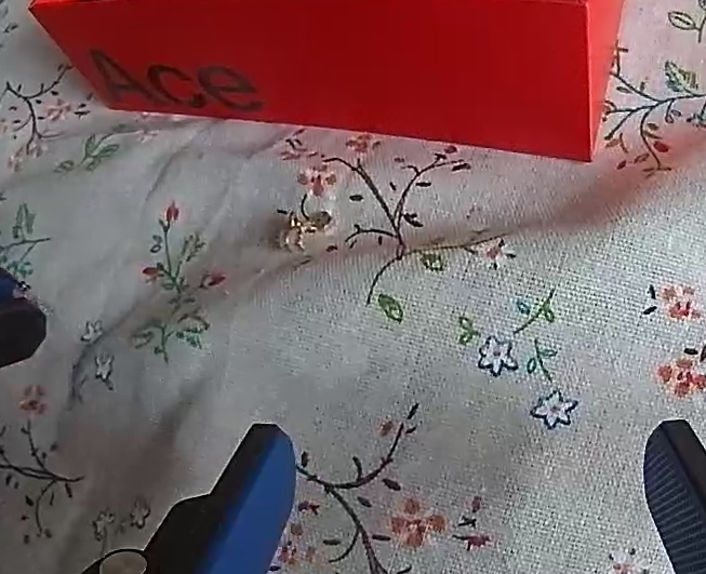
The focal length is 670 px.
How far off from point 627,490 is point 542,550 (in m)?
0.023

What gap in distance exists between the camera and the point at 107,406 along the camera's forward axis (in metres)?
0.175

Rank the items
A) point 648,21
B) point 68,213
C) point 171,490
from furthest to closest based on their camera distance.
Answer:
1. point 68,213
2. point 648,21
3. point 171,490

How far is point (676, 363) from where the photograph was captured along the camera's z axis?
0.455ft

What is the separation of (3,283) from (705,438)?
18.9cm

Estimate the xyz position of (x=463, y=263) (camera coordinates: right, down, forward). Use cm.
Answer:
(2.5, -0.5, 15.1)

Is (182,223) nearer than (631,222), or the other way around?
(631,222)

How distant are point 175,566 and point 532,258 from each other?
10.2cm

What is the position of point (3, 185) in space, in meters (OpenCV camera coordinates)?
(-0.135, -0.037, 0.229)

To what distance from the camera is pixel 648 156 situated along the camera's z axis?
0.161 metres

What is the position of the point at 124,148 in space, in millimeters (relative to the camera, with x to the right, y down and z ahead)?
(-78, -45, 214)

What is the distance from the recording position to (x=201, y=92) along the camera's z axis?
0.202m

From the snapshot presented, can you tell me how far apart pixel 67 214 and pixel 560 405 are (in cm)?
16.7

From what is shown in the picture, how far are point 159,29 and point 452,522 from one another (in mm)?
152

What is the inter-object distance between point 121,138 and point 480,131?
0.124m

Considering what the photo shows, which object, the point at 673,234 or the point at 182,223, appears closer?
the point at 673,234

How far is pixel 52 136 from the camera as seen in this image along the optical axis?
23.4cm

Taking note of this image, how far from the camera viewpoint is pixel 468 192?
169mm

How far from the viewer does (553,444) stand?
13.8 centimetres

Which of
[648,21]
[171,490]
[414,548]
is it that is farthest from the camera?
[648,21]

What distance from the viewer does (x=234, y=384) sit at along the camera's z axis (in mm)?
162

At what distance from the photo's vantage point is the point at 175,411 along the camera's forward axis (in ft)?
0.542
